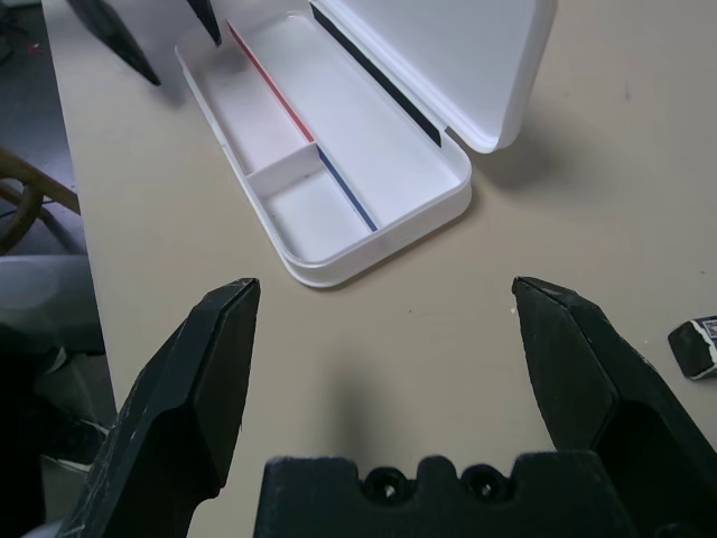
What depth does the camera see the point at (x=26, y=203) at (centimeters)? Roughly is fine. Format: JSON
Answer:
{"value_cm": 97}
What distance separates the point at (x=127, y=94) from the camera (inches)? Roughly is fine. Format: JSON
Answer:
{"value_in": 11}
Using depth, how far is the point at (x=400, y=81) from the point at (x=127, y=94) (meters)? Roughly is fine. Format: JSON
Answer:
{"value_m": 0.18}
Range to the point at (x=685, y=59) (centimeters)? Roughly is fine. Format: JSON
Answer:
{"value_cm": 20}
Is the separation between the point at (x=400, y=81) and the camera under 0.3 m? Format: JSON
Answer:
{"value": true}
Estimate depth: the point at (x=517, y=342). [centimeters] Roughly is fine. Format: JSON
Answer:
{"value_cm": 16}
